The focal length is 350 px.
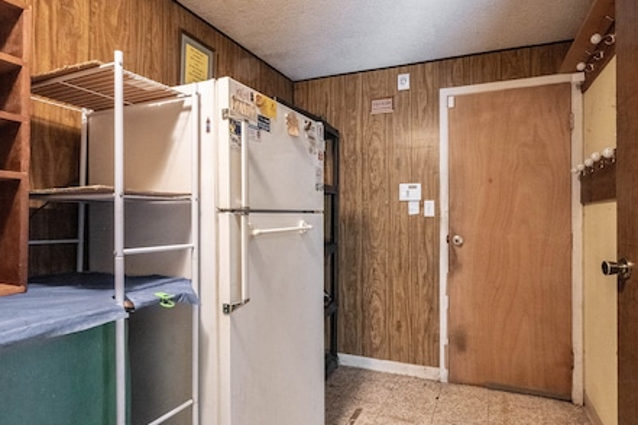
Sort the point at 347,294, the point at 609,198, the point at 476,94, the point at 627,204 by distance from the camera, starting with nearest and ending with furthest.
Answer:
the point at 627,204 < the point at 609,198 < the point at 476,94 < the point at 347,294

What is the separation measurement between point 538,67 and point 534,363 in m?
1.95

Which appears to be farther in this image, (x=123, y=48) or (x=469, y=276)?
(x=469, y=276)

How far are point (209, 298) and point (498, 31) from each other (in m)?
2.18

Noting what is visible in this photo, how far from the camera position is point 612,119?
1.56 metres

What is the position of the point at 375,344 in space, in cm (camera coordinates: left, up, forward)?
(-45, -102, 264)

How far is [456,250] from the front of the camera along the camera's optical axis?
7.81ft

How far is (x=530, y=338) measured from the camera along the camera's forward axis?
217 centimetres

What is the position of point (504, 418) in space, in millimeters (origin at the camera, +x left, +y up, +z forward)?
(-1098, -1211, 1945)

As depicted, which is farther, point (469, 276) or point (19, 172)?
point (469, 276)

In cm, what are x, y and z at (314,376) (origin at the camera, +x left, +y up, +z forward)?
(1, -80, 168)

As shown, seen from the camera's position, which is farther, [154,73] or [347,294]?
[347,294]

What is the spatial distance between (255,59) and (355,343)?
2.24m

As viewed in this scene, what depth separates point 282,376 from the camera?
56.9 inches

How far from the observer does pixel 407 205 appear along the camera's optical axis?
8.35 ft

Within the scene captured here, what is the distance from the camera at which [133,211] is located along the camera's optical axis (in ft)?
4.49

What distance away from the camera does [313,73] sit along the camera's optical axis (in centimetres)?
275

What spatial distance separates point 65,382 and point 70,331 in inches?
5.8

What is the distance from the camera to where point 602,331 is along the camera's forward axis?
1.73 meters

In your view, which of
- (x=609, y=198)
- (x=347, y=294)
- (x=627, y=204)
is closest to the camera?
(x=627, y=204)

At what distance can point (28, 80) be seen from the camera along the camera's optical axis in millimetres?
1090

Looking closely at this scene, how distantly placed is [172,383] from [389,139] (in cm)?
206

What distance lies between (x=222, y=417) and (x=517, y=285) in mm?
1951
